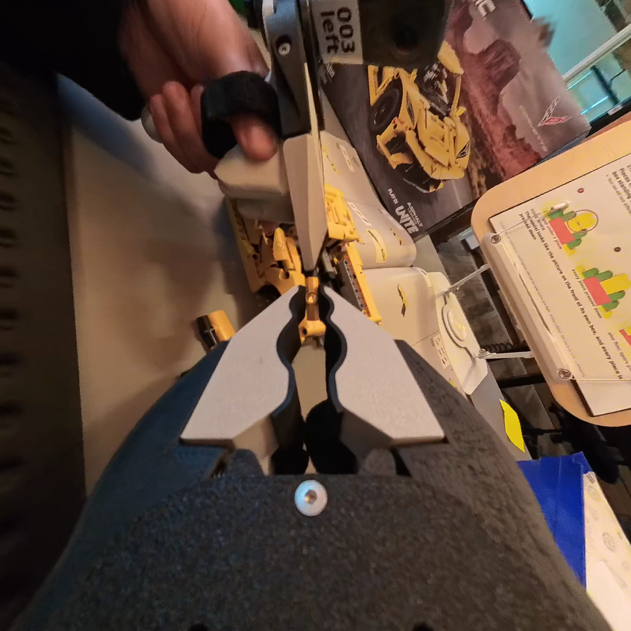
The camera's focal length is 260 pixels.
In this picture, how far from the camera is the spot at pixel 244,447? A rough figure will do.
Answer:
0.06 m
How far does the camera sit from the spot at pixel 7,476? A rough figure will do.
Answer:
0.10 m
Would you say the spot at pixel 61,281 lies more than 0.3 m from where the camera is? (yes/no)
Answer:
no
